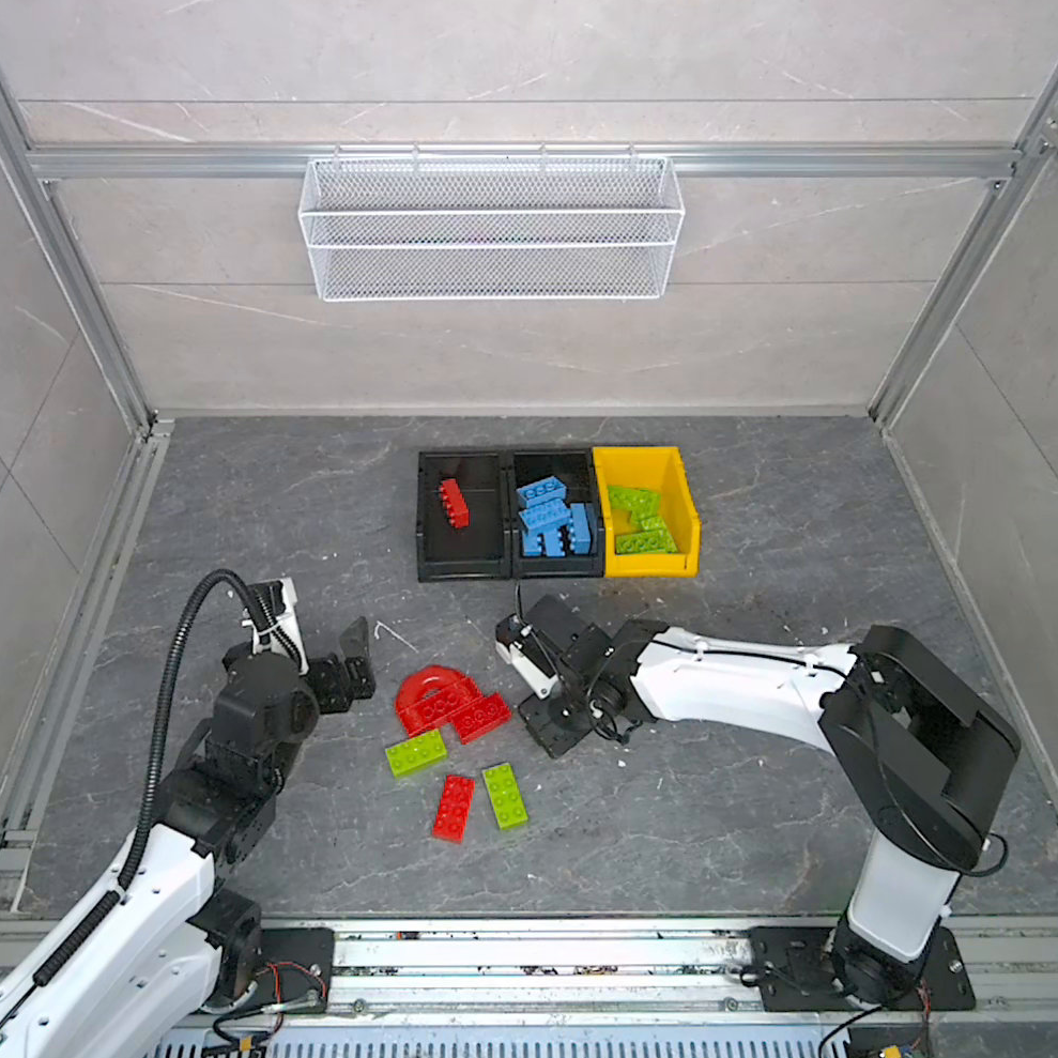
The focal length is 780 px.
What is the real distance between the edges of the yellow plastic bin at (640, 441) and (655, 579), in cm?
19.7
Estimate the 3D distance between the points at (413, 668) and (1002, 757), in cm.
62.0
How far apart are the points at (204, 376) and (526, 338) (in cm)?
50.1
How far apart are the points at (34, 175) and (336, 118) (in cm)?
36.9
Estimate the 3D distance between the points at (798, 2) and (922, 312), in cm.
50.1
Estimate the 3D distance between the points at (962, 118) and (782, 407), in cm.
47.4
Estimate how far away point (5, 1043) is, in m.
0.44
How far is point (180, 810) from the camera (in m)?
0.59
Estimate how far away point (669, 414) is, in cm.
124.0
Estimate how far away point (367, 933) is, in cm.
78.7
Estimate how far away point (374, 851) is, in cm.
82.3
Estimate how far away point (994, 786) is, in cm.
48.6
